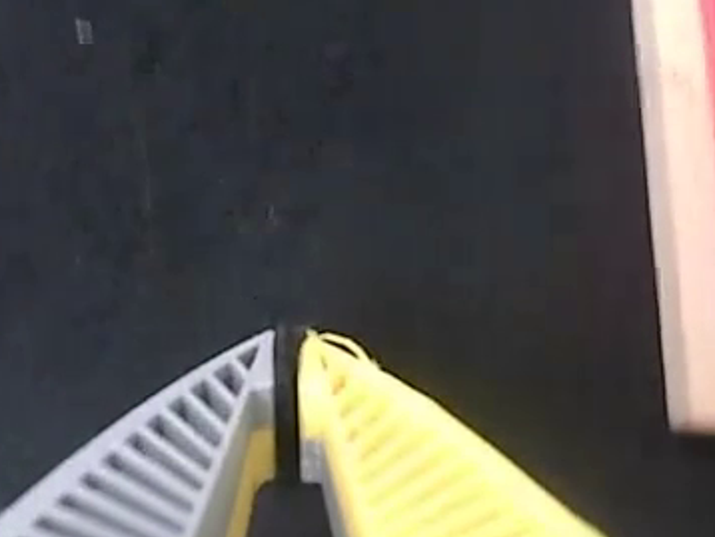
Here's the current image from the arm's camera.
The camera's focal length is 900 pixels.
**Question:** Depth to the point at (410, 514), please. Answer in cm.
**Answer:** About 9.5 cm

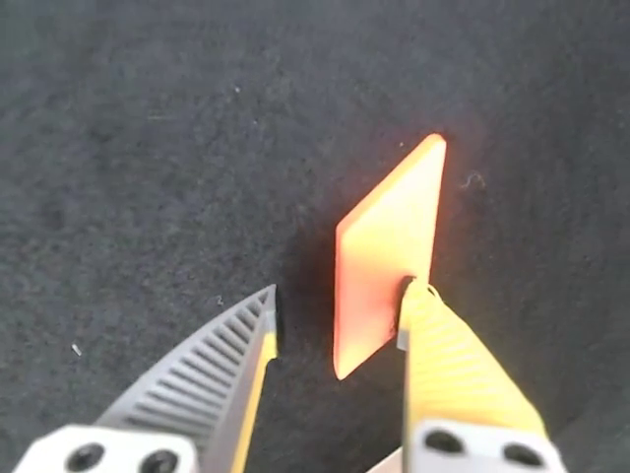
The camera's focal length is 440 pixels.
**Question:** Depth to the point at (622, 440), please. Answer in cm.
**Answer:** About 16.4 cm

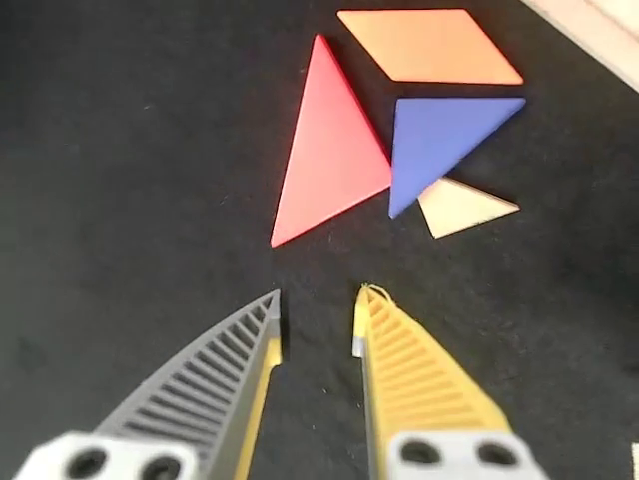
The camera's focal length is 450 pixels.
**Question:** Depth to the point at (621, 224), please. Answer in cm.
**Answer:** About 18.1 cm

